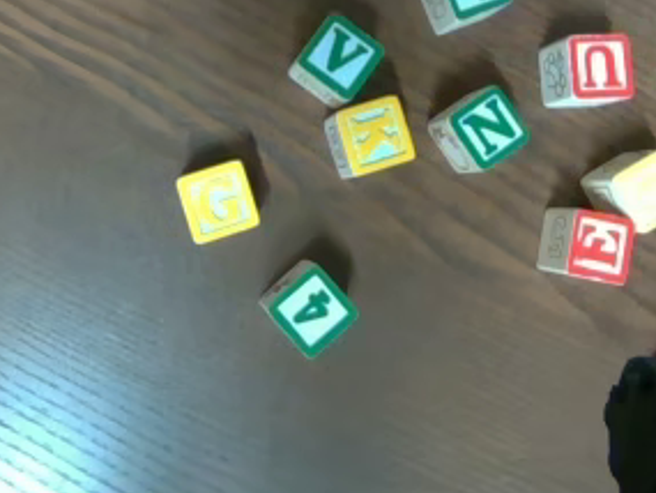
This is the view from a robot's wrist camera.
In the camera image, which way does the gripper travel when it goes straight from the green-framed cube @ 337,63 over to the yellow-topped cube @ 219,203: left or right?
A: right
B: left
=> B
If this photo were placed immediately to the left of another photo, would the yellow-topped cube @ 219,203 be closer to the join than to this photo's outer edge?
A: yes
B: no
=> B
